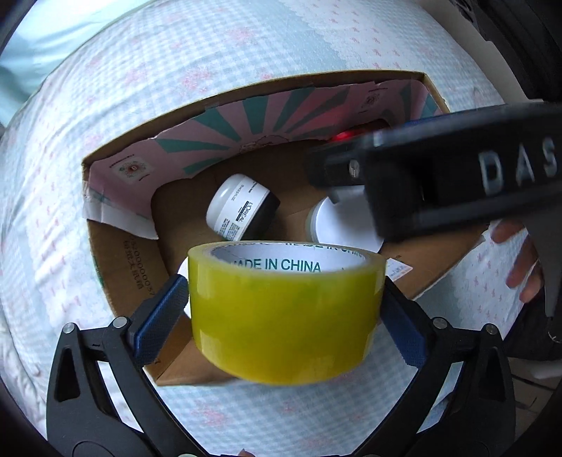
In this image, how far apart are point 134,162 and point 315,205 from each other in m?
0.166

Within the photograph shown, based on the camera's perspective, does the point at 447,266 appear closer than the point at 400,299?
No

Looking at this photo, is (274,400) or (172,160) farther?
(274,400)

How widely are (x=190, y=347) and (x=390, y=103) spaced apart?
0.312 metres

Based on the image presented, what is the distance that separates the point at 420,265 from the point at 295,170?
149 mm

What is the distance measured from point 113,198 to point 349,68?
1.051 feet

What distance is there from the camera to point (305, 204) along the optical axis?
0.217m

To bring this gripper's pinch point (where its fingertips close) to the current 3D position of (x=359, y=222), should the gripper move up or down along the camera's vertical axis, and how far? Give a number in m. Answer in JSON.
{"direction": "up", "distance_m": 0.029}

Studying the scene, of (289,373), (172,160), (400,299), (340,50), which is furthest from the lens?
(340,50)

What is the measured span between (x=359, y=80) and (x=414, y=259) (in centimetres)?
15.5

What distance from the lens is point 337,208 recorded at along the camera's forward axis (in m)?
0.181

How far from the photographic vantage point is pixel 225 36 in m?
0.234

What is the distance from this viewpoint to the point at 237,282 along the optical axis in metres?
0.065

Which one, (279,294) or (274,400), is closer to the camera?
(279,294)

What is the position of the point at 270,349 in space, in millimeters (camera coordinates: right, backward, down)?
(-4, -62, 45)

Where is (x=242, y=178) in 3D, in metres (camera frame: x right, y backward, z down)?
(-0.031, -0.171, -0.030)

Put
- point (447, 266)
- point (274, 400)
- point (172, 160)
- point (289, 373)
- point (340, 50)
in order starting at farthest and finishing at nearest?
point (340, 50) > point (274, 400) > point (172, 160) > point (447, 266) > point (289, 373)

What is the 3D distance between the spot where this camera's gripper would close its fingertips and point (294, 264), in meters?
0.010

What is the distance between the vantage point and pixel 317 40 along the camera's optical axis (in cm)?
24.4

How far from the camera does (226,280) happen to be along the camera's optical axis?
67 millimetres

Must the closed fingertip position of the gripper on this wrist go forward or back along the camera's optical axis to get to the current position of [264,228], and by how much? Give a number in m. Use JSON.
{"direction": "forward", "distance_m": 0.042}

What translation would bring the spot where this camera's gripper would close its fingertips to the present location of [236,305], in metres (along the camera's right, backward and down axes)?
(-0.014, 0.066, -0.006)

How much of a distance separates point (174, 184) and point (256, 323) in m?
0.185

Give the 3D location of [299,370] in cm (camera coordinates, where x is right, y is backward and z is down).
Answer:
(0.6, -6.3, 5.5)

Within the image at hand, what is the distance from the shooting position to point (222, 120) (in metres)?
0.144

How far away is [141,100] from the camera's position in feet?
0.703

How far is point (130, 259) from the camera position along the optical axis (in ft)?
0.454
